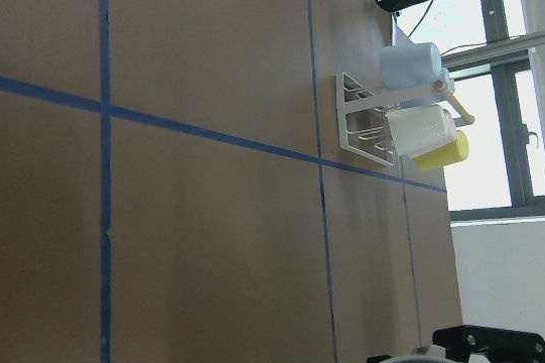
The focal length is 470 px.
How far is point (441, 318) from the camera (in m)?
1.154
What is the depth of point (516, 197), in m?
2.472
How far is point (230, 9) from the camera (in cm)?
56.9
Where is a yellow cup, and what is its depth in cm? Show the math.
Location: (454, 151)
Edge pixels: (421, 171), (466, 141)
Span in the image = sqrt((466 - 421)^2 + (171 - 141)^2) = 54 px
Real span: about 9.4 cm
Depth = focal length * real span / span in the image = 470 * 9.4 / 54 = 81.8 cm
